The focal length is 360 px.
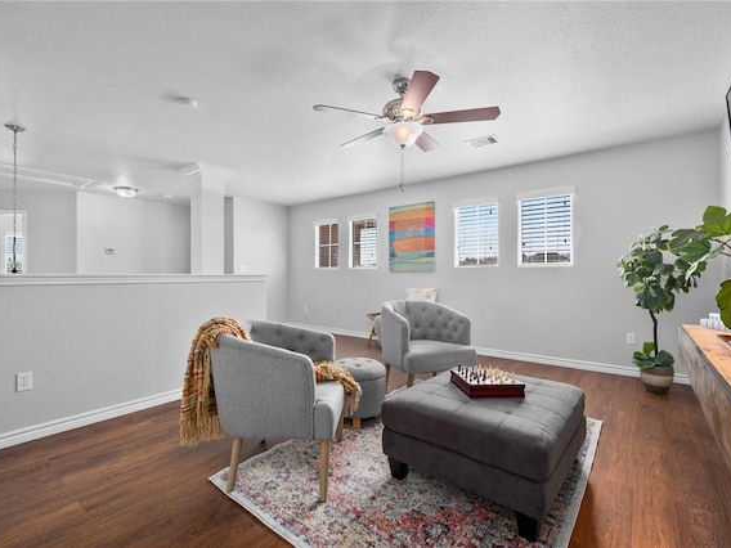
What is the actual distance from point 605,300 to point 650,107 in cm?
200

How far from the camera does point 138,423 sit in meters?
2.67

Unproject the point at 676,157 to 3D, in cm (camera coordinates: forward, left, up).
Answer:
(374, -314, 118)

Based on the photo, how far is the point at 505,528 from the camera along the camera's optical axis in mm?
1603

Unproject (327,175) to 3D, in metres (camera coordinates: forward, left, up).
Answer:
(5.19, 0.56, 1.43)

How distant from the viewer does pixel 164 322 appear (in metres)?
3.16

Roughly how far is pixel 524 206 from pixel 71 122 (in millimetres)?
5015

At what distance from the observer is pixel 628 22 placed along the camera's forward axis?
2.06 metres

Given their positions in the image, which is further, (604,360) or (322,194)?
(322,194)

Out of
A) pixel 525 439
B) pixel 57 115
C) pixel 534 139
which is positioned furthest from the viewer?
pixel 534 139

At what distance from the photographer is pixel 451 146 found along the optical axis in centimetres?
400

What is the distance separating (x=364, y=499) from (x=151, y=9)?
9.11 feet

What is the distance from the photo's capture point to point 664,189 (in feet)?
12.5

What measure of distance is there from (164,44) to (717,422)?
3.13m

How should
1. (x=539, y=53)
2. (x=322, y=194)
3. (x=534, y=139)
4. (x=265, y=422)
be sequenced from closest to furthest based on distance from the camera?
(x=265, y=422) → (x=539, y=53) → (x=534, y=139) → (x=322, y=194)

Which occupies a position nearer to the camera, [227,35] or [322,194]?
[227,35]

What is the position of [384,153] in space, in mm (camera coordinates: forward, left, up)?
(4225, -212, 1414)

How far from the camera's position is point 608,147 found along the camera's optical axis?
404 centimetres

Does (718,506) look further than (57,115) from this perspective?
No

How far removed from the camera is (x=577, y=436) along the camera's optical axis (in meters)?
1.99

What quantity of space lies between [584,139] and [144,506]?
4.68 m

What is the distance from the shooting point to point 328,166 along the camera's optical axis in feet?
15.6

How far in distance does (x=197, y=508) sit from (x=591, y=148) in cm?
478
